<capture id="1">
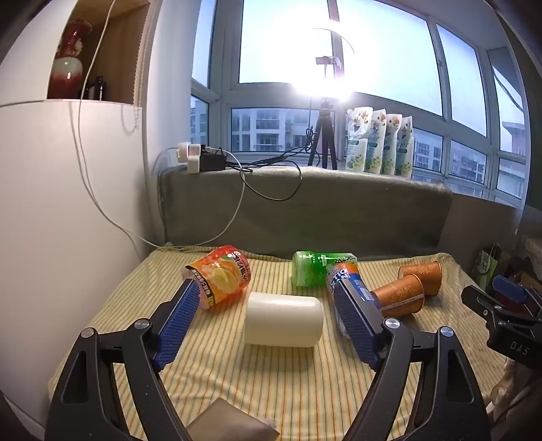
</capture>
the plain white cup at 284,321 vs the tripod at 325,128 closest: plain white cup
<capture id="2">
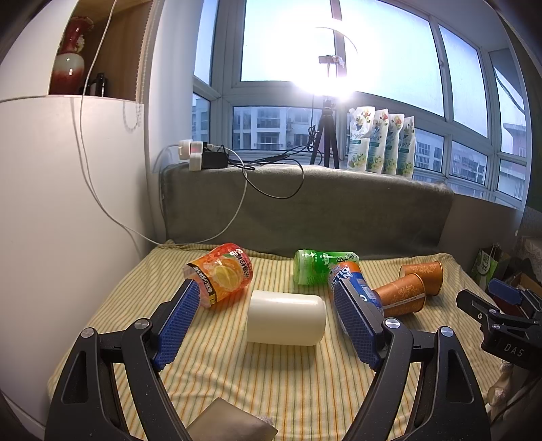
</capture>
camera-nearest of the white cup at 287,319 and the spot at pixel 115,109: white cup at 287,319
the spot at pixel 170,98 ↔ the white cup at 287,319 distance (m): 0.69
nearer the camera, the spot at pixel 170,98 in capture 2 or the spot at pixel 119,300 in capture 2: spot at pixel 119,300 in capture 2
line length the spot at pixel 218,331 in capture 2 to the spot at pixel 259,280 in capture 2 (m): 0.15
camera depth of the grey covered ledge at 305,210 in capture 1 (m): 0.49
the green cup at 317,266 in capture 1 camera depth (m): 0.36
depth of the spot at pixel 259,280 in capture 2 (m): 0.40
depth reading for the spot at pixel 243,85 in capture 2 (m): 1.04
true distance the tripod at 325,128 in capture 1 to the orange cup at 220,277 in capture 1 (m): 0.48
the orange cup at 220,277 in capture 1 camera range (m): 0.31
